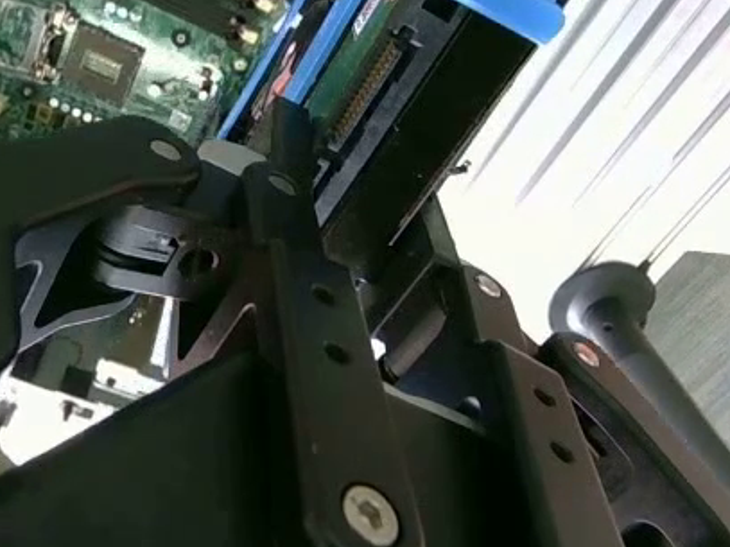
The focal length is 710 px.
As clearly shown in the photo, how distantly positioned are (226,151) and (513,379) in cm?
6.4

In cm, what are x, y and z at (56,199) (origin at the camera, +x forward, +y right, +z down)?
(8.5, -3.9, -0.9)

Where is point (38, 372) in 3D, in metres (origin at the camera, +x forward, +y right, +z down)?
(0.363, -0.172, 0.053)

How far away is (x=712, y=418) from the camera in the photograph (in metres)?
1.981

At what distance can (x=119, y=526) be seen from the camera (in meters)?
0.060

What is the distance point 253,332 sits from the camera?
3.58 inches

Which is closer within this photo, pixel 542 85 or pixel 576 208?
pixel 542 85

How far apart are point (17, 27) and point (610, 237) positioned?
431 mm

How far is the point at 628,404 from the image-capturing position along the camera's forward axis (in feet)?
0.378

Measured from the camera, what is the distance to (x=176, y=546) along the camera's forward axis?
61mm

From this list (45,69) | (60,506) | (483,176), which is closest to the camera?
(60,506)

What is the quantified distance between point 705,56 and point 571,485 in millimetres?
457

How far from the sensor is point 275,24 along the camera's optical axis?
40.6 centimetres

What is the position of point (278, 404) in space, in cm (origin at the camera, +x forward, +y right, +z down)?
(7.6, -0.9, 1.4)

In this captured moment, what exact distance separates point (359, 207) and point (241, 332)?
0.054m

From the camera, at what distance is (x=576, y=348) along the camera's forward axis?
0.122 meters

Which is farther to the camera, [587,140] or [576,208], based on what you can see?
[576,208]

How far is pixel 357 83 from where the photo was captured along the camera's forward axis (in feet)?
0.439

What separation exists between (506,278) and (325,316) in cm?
48.2

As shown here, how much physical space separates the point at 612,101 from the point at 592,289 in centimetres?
15.0

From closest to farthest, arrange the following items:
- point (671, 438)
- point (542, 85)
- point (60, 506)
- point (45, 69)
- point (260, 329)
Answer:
point (60, 506) < point (260, 329) < point (671, 438) < point (45, 69) < point (542, 85)

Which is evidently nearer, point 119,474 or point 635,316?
point 119,474

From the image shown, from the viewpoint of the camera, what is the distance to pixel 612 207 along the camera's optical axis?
527 mm
